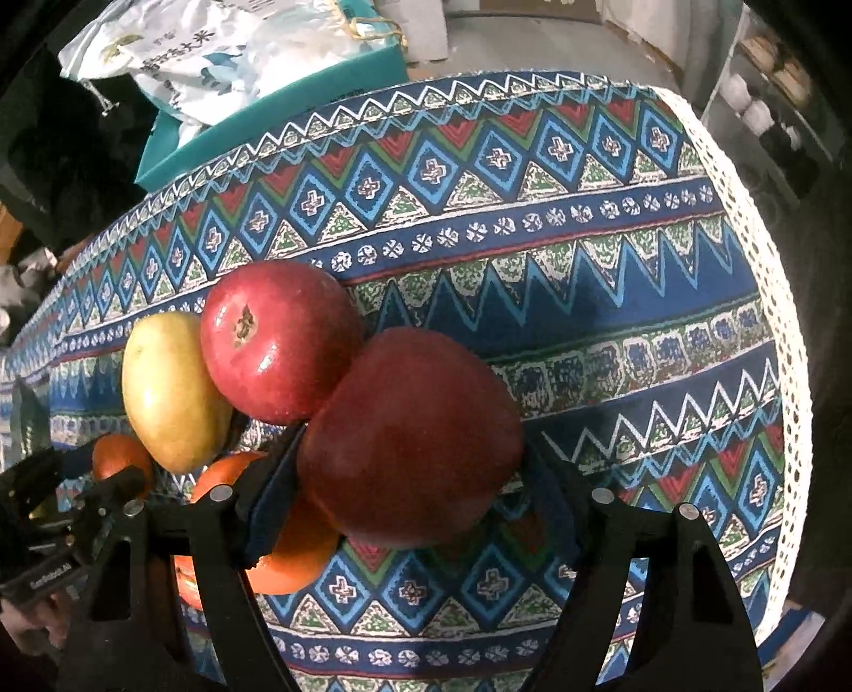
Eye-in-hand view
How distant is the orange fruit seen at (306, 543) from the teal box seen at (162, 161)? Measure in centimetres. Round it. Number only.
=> 41
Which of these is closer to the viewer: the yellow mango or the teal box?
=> yellow mango
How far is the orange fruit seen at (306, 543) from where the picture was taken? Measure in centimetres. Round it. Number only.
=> 10
